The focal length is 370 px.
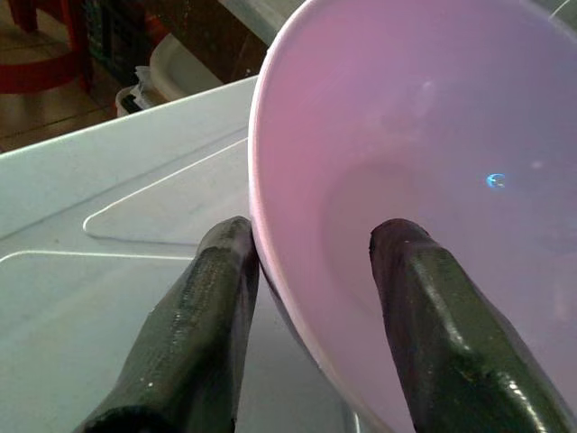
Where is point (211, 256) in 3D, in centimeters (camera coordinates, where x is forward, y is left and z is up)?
(7.5, 1.5, -0.9)

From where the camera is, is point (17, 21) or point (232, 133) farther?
point (17, 21)

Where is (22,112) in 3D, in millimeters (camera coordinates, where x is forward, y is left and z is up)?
(921, 670, 250)

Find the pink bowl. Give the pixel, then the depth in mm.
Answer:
(434,181), 155 mm

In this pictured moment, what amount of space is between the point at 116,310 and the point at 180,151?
0.216 ft

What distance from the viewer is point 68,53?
0.906 metres

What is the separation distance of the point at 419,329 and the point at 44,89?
1.098m

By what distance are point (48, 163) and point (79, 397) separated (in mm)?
70

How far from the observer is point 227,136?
155 millimetres

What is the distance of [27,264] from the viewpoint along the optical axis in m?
0.095

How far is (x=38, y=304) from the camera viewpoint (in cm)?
9.1

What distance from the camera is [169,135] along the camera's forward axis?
142 millimetres

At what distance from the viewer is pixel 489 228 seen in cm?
15.3

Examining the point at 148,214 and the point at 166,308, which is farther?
the point at 148,214

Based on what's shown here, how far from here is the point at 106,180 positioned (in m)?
0.118

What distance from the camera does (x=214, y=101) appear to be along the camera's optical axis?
16.5 cm

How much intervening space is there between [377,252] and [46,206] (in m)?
0.094

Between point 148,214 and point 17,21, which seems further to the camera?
point 17,21
